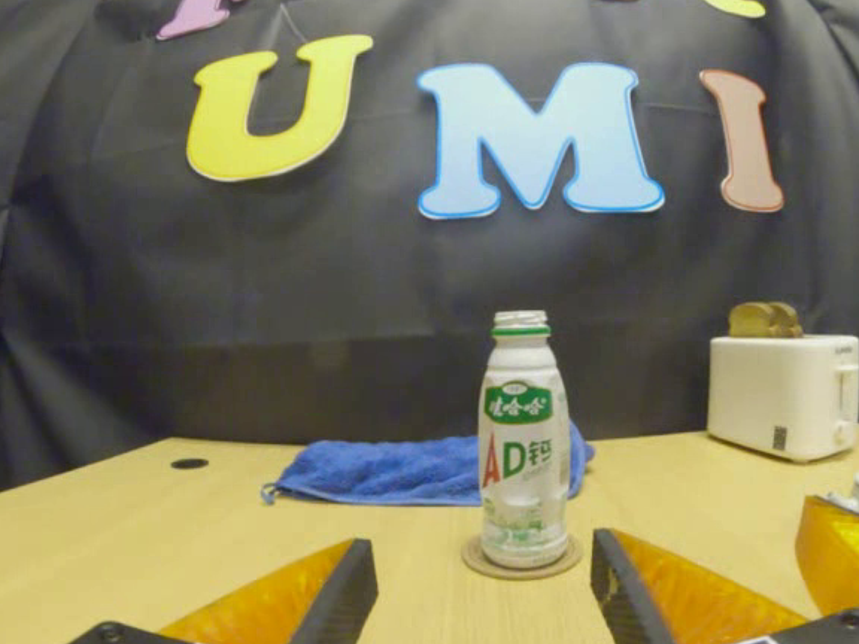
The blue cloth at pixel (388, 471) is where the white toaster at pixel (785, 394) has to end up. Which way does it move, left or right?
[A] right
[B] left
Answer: B
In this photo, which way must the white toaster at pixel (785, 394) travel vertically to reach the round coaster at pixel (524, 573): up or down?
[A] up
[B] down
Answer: B
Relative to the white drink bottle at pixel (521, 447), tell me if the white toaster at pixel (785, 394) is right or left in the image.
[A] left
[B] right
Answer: B
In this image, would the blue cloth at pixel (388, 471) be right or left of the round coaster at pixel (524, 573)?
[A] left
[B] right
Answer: A
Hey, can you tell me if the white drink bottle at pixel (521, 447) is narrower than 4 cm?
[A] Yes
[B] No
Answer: B
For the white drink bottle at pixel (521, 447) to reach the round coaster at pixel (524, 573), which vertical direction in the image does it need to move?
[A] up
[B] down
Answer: B
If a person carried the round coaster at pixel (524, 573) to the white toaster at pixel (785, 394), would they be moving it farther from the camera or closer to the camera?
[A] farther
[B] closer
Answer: A
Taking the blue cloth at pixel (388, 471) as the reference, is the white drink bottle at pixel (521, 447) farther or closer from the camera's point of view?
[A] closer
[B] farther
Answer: A
